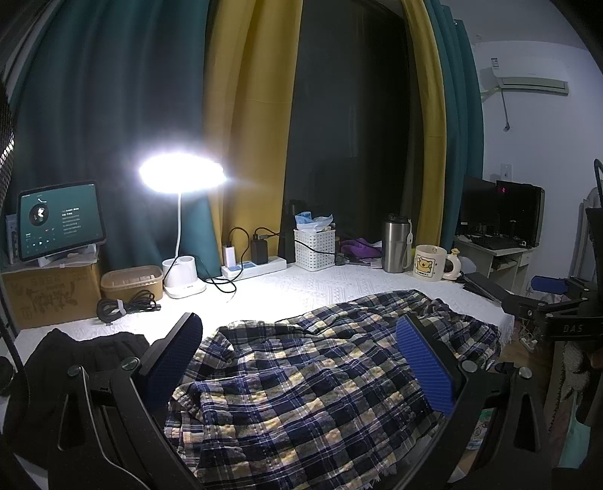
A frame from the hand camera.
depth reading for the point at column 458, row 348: 27.5cm.
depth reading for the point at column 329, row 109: 68.9cm.
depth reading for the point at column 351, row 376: 24.3cm.
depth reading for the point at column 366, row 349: 28.3cm.
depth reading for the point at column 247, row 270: 62.3cm.
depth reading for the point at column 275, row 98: 50.5cm.
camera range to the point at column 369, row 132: 77.7cm.
